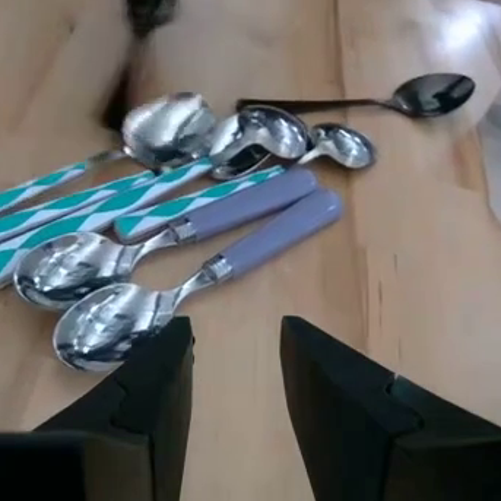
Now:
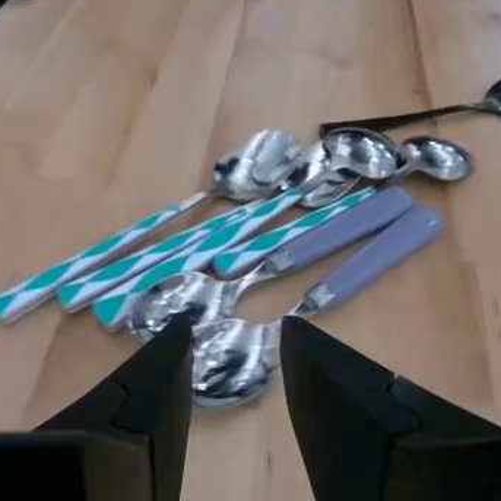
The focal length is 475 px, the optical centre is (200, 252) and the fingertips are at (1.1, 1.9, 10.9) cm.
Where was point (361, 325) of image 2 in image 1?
[258, 300]
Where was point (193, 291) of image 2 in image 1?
[87, 252]
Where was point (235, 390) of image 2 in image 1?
[121, 355]
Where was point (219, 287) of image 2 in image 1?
[117, 250]
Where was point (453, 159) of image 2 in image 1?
[358, 149]
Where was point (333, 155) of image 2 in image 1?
[246, 130]
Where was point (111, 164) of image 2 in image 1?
[15, 112]
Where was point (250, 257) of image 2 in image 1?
[152, 223]
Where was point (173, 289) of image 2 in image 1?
[65, 248]
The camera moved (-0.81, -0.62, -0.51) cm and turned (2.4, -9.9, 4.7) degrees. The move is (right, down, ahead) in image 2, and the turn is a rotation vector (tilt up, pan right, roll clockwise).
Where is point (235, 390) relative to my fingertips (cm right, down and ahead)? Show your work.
Match in image 1: (121, 355)
Lens distortion: small
With the camera's turn undone = (121, 355) rotated by (-2.4, 9.9, -4.7) degrees = (213, 377)
Shift in x = 213 - 235 = -22 px
Pixels from centre = 213 - 200 = 13 px
Depth = (focal length * move right - pixels from centre * move ahead) / shift = (475 * (-0.81) - 13 * (-0.51)) / (-22) = (-384.75 - (-6.63)) / (-22) = -378.12 / (-22) = 17.2 cm
Right of the camera = (x - centre x) * depth / focal length = (235 - 200) * 17.2 / 475 = 1.3 cm
Down from the camera = (y - centre y) * depth / focal length = (390 - 252) * 17.2 / 475 = 5.0 cm
Offset = (right, down, depth) - fingertips = (1.3, 5.0, 17.2) - (1.1, 1.9, 10.9) = (0.2, 3.1, 6.3) cm
Would the fingertips close on that exact spot? no
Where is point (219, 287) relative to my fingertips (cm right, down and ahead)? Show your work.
Match in image 1: (117, 250)
Lens distortion: small
With the camera's turn undone = (117, 250) rotated by (-2.4, 9.9, -4.7) degrees = (201, 273)
Shift in x = 201 - 219 = -18 px
Pixels from centre = 201 - 200 = 1 px
Depth = (focal length * move right - pixels from centre * move ahead) / shift = (475 * (-0.81) - 1 * (-0.51)) / (-18) = (-384.75 - (-0.51)) / (-18) = -384.24 / (-18) = 21.3 cm
Right of the camera = (x - centre x) * depth / focal length = (219 - 200) * 21.3 / 475 = 0.9 cm
Down from the camera = (y - centre y) * depth / focal length = (287 - 252) * 21.3 / 475 = 1.6 cm
Offset = (right, down, depth) - fingertips = (0.9, 1.6, 21.3) - (1.1, 1.9, 10.9) = (-0.2, -0.3, 10.4) cm
Would the fingertips close on that exact spot? no
